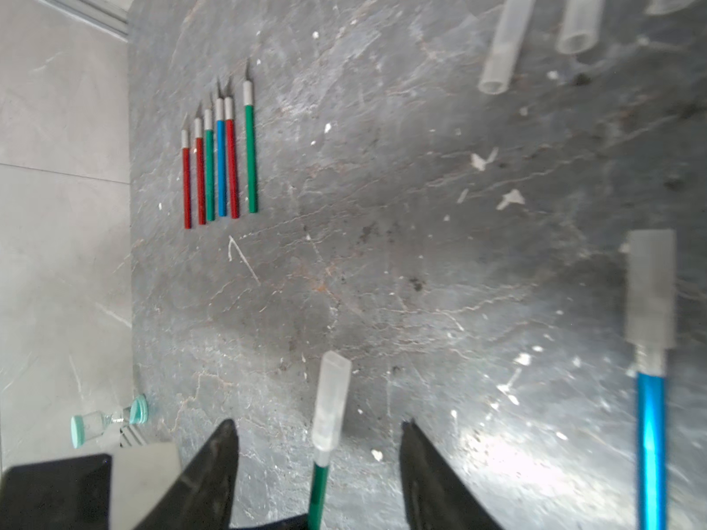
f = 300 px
**Question:** how far away is point (166, 74) from the camera in this shot
Answer in cm. Digits only.
**Answer:** 38.8

**Question:** How far apart are point (407, 470) and the cap at (329, 398) in real space, point to point? Answer in cm. Digits only.
**Answer:** 14.9

**Question:** distance point (399, 324) and point (199, 154)
Answer in cm. Digits only.
**Answer:** 29.3

**Question:** Between point (46, 452) and the cap at (329, 398), what's closest to the camera?
**Answer:** cap at (329, 398)

**Question:** Point (407, 470) vs point (399, 324): is the first one nearer the camera?
**Answer:** yes

